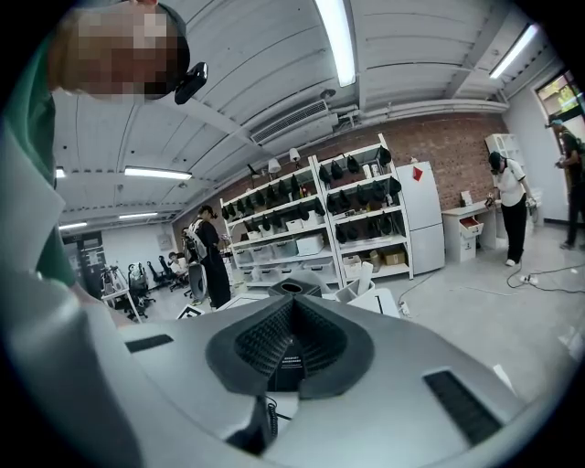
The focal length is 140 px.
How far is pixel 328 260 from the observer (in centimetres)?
204.6

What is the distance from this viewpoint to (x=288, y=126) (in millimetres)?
1885

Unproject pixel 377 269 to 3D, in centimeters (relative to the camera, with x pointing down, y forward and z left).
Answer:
(59.1, 182.6, -121.4)

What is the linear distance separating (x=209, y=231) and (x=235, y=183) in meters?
2.216

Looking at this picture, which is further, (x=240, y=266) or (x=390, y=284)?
(x=240, y=266)

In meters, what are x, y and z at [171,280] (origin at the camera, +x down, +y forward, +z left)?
(1.866, 3.872, 4.547)

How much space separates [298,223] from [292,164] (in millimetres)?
1390

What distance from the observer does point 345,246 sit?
75.66 inches

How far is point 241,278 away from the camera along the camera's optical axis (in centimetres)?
231.8

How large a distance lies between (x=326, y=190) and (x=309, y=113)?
3.987ft

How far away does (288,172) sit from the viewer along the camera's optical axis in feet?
9.034

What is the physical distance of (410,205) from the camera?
1.503m

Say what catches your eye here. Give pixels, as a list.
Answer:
- shelves [366, 219]

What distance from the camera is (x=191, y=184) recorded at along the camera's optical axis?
128.93 inches

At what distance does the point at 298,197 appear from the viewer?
7.081 feet

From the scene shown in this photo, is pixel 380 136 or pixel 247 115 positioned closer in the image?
pixel 380 136

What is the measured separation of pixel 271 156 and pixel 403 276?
333.7 centimetres

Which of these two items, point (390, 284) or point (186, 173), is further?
point (186, 173)
